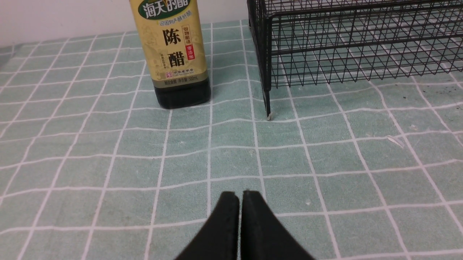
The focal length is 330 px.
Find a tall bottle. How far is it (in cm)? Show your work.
Location: (168, 24)
Endpoints: (145, 55), (203, 46)
Apparent size = sqrt((203 - 145)^2 + (55 - 46)^2) = 59 px
True size ≈ 6.3 cm
Depth = focal length * true size / apparent size = 330 * 6.3 / 59 = 35.2 cm
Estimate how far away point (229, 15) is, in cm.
54.8
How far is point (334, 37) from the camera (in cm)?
48.0
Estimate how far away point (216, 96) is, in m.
0.400
